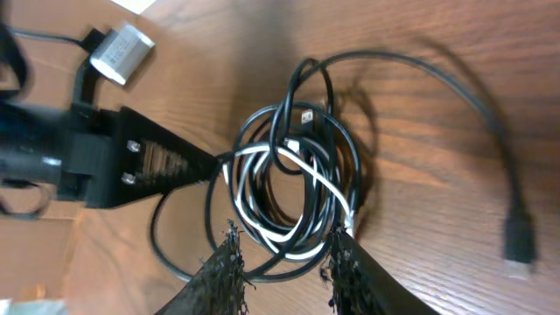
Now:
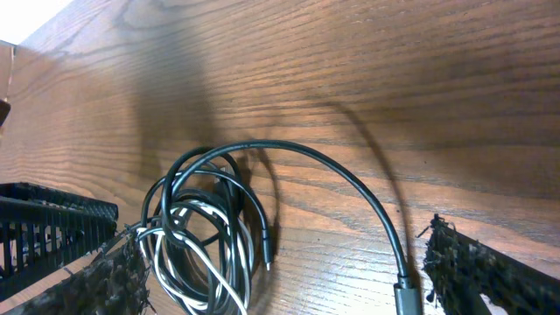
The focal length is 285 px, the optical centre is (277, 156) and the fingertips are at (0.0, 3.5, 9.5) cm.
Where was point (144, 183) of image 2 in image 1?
[230, 130]
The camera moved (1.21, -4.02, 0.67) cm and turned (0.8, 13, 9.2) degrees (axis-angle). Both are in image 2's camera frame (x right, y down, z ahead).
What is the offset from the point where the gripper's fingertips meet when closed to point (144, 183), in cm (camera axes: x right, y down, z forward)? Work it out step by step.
Same point in image 1: (230, 130)
Lens distortion: small
Corrected for the turn = (230, 130) rotated by (-0.8, -13, -9.2) degrees = (157, 146)
Disparity in y = 146 − 183 = -37 px
Pixels from centre = 146 − 156 = -10 px
Depth = (focal length × move down − pixels from centre × move ahead) / disparity = (285 × (-4.02) − (-10) × 0.67) / (-37) = (-1145.7 − (-6.7)) / (-37) = -1139 / (-37) = 30.8 cm
Right of the camera = (x − centre x) × depth / focal length = (144 − 277) × 30.8 / 285 = -14.4 cm
Down from the camera = (y − centre y) × depth / focal length = (183 − 156) × 30.8 / 285 = 2.9 cm
Offset = (right, down, depth) − fingertips = (-14.4, 2.9, 30.8) − (0.0, 3.5, 9.5) = (-14.4, -0.6, 21.3) cm
Between the fingers? no
